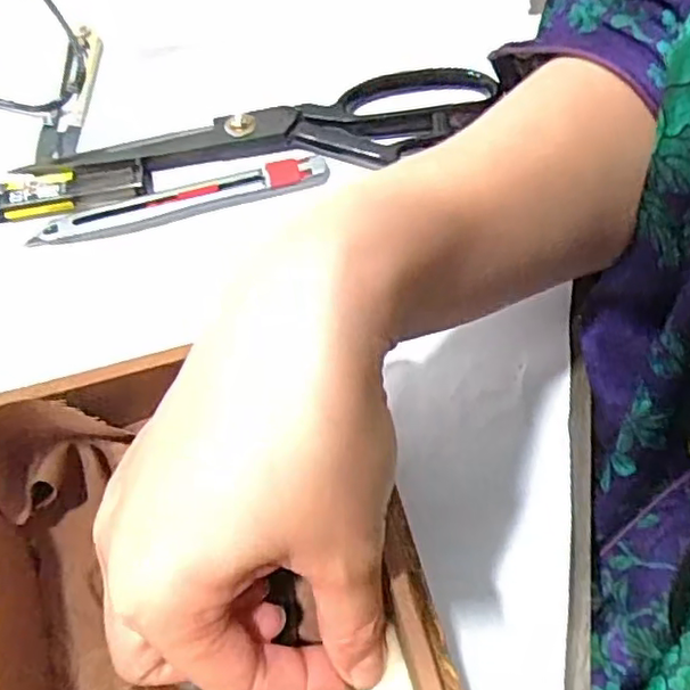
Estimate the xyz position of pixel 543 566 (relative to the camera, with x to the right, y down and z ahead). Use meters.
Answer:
(0.079, 0.088, 0.287)

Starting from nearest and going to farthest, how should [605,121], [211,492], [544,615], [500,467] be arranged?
[211,492] → [605,121] → [544,615] → [500,467]

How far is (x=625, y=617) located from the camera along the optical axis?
0.981 ft

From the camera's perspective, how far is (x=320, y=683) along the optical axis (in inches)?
8.73

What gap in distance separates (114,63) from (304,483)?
41.9cm

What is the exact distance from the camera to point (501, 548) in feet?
0.957

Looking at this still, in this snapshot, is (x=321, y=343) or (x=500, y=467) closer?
(x=321, y=343)

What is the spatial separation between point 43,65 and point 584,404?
0.377 meters

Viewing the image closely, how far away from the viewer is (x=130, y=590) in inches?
6.97

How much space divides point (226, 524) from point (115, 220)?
0.228 m

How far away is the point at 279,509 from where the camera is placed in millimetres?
174

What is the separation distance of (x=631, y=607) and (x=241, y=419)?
208 millimetres

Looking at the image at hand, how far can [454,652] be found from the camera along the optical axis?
0.901 ft

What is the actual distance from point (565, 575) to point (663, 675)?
0.047m

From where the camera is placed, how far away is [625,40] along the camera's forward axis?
0.853 feet

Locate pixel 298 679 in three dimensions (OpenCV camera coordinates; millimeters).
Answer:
(-14, 99, 216)

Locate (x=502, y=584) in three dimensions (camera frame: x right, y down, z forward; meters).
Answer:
(0.062, 0.094, 0.285)

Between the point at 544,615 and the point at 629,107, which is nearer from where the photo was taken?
the point at 629,107

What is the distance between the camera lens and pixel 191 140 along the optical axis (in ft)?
1.213

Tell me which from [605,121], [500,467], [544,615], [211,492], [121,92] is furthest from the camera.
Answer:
[121,92]

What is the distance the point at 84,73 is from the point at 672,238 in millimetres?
322

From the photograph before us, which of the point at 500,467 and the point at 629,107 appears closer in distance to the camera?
the point at 629,107

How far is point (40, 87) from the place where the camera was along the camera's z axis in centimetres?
45.3
